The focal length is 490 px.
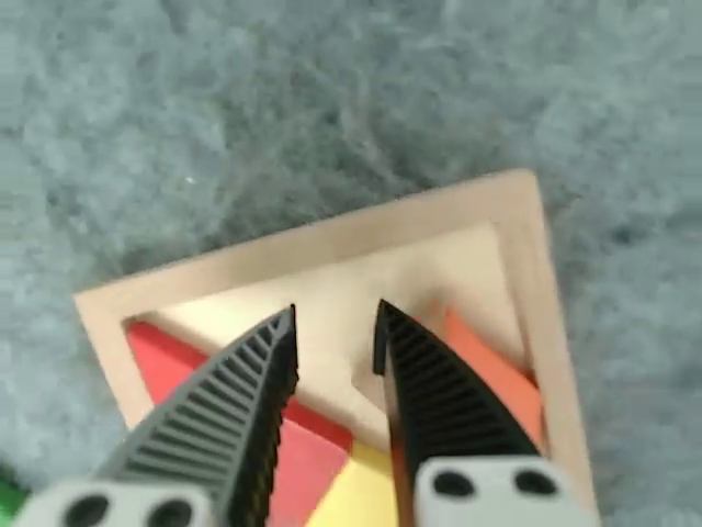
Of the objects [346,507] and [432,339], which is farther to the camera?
[346,507]

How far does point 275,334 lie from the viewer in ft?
0.366

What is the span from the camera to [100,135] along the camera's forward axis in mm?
132

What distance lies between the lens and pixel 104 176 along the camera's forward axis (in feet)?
0.442

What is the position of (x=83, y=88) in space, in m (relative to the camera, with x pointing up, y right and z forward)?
(0.046, -0.069, 0.130)

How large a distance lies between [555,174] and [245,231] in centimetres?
8.5

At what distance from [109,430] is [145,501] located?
97mm

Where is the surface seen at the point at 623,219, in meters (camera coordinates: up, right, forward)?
(0.012, 0.074, 0.134)

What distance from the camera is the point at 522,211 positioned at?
125 mm

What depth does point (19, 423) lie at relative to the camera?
5.99 inches

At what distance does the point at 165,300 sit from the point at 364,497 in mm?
80

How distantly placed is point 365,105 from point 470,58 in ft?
0.094

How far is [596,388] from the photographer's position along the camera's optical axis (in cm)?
14.5

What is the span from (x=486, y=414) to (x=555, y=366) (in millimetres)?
55

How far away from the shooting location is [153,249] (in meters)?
0.139

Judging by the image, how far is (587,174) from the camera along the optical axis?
13.2 cm

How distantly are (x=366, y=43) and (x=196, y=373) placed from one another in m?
0.089

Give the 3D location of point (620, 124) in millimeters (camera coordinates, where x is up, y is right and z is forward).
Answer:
(36, 70, 129)

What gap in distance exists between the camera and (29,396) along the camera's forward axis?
0.150 m

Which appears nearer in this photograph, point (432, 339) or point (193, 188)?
point (432, 339)
